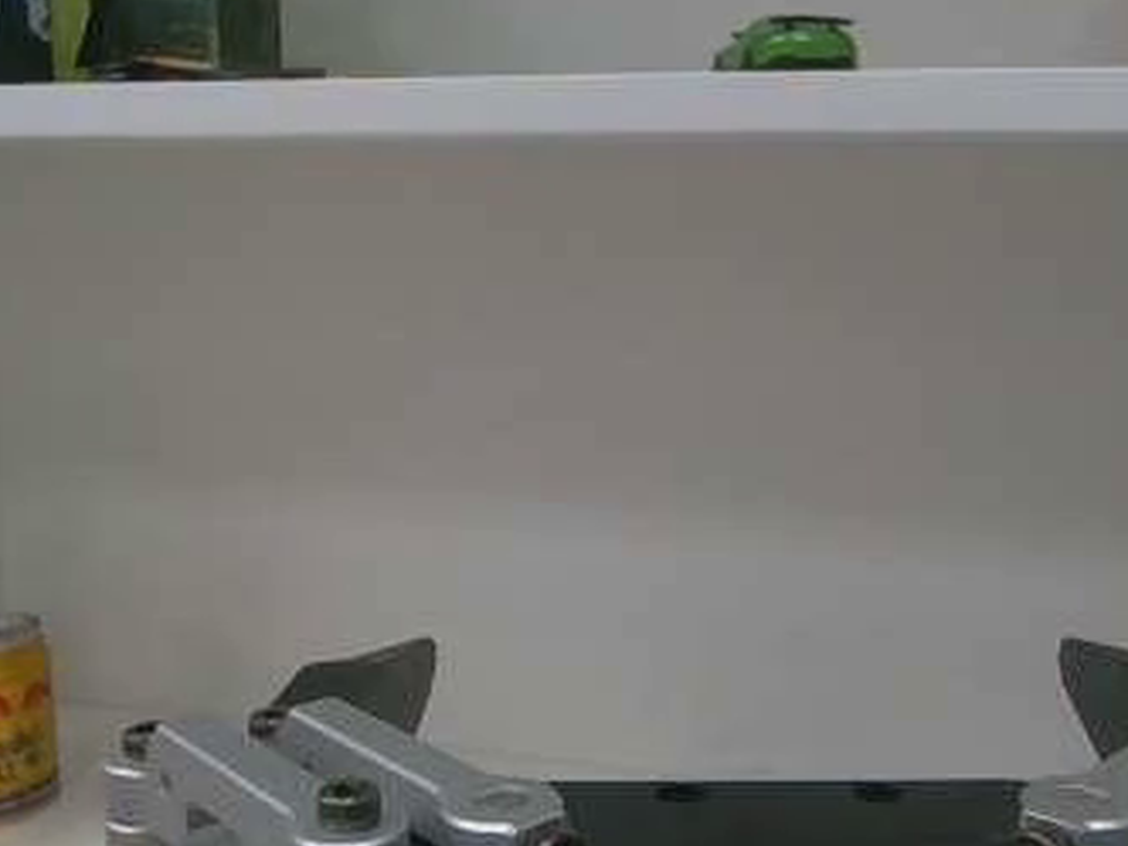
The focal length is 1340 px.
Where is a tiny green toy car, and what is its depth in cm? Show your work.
Position in the image: (779, 42)
Opposite edges: (732, 44), (857, 44)
Size in pixels = 857 - 732 = 125 px
Actual size: about 4.4 cm
Distance from the camera = focal length * actual size / size in pixels = 1340 * 4.4 / 125 = 47.2 cm
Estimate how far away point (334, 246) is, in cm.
71.0
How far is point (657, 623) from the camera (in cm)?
69.2
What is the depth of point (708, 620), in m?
0.684
